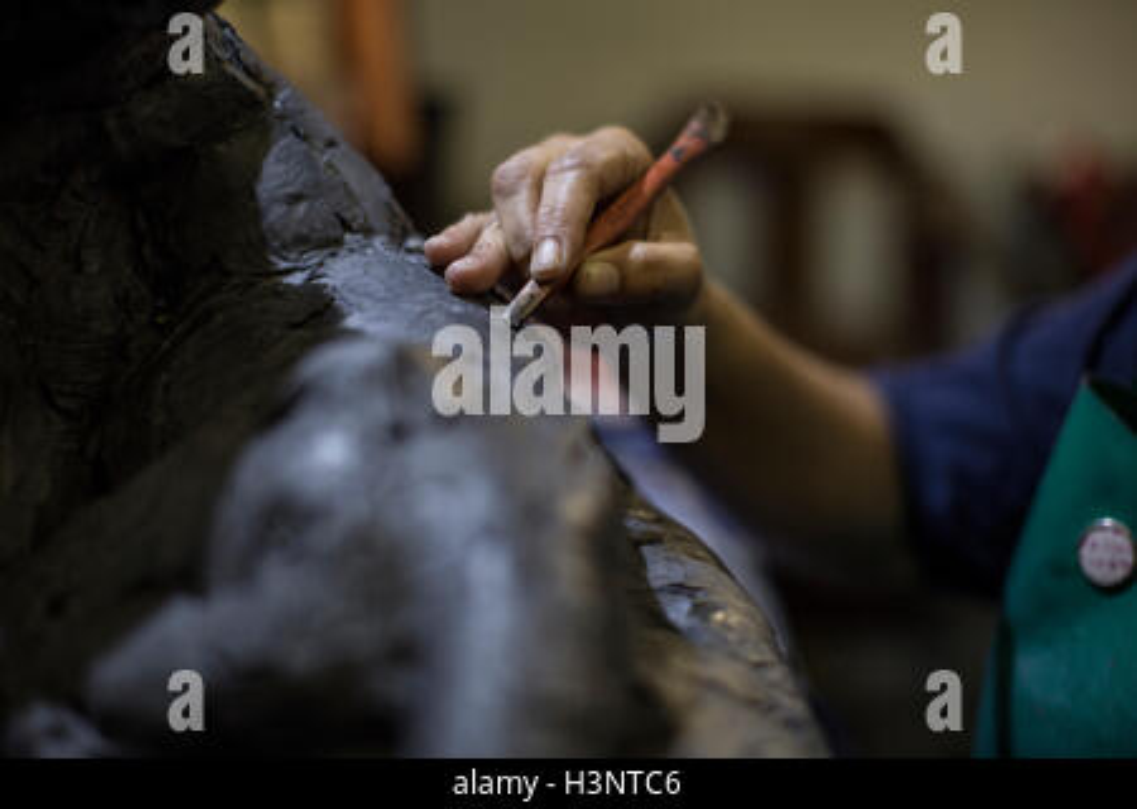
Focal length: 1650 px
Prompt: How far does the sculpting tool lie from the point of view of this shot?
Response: 0.715 m.

